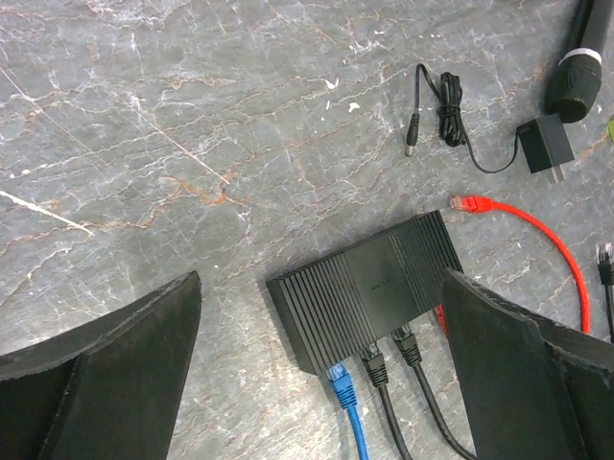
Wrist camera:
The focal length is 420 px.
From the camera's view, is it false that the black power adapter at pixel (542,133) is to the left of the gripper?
Yes
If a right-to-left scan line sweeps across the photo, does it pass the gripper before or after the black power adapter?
After
